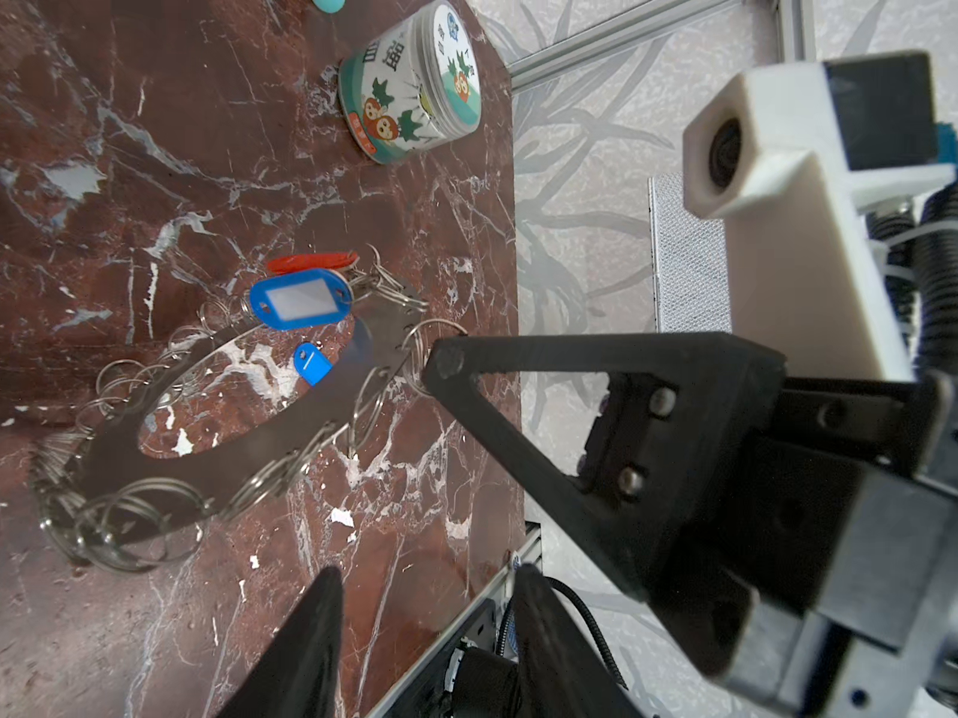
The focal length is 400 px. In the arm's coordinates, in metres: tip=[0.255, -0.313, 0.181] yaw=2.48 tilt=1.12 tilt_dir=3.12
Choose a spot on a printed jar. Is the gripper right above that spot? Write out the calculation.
Printed jar: pixel (408, 83)
Going straight down, the gripper lands at: (99, 502)
Gap right in the picture: about 0.141 m
Gap up in the picture: about 0.253 m
Picture right, in the arm's axes = (cos(yaw), sin(yaw)) = (cos(2.48), sin(2.48)) = (-0.789, 0.614)
Picture up, in the arm's axes = (-sin(yaw), cos(yaw)) = (-0.614, -0.789)
Move = gap right * picture right + gap up * picture up = 0.141 * (-0.789, 0.614) + 0.253 * (-0.614, -0.789) = (-0.267, -0.113) m
Goal = tip + move = (0.255, -0.313) + (-0.267, -0.113) = (-0.012, -0.426) m
Length of the move = sqrt((-0.267)^2 + (-0.113)^2) = 0.290 m
Lined up (within 0.02 m)? 0.290 >= 0.02, so no
